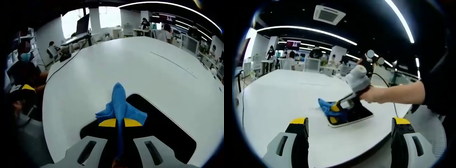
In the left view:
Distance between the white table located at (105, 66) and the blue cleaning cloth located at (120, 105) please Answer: 19.2cm
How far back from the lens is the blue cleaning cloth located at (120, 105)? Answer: 11.6cm
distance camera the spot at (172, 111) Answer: 12.6cm
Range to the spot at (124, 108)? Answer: 11.5cm
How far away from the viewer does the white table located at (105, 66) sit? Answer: 27.1cm
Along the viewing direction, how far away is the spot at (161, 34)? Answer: 122.2cm
